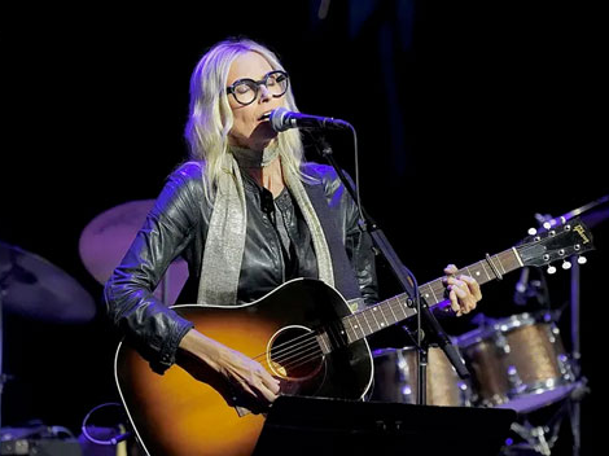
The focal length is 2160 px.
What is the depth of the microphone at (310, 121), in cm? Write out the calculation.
Edge pixels: (269, 121), (348, 122)
Real size across the view ≈ 27.0 cm
Apparent size = √((348 − 269)² + (122 − 121)²) = 79 px
Distance from the camera = focal length × real size / apparent size = 2160 × 27.0 / 79 = 738.2 cm
